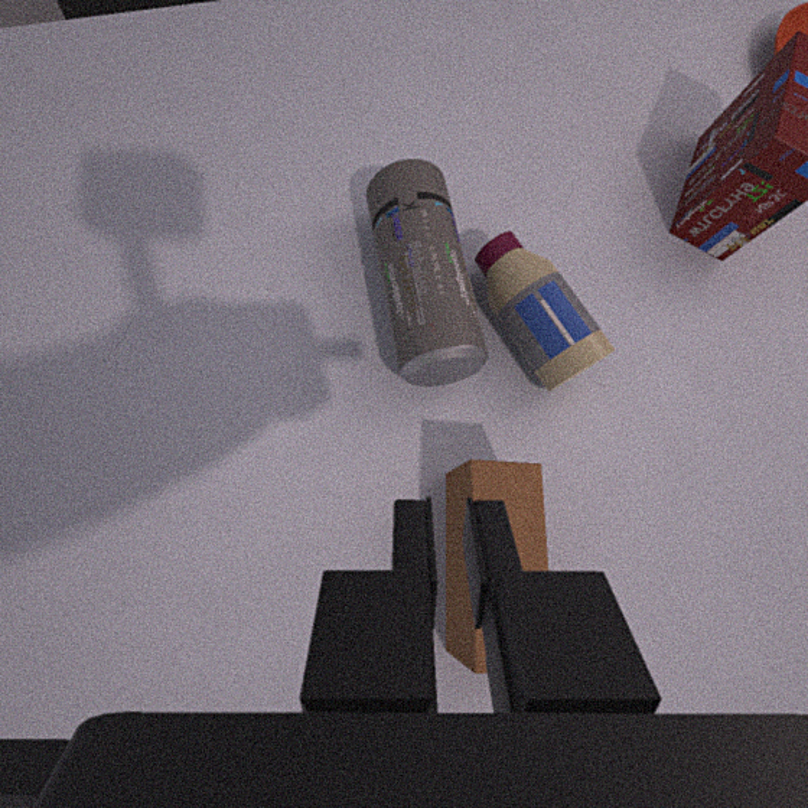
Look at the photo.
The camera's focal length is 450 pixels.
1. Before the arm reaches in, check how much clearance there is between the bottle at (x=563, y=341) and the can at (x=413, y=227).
roughly 1.3cm
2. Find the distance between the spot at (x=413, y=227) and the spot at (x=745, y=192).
roughly 24.5cm
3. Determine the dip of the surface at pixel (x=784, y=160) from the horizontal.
roughly 90°
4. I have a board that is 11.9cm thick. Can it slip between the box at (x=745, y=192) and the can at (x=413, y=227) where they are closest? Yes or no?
yes
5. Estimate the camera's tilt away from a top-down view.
roughly 21°
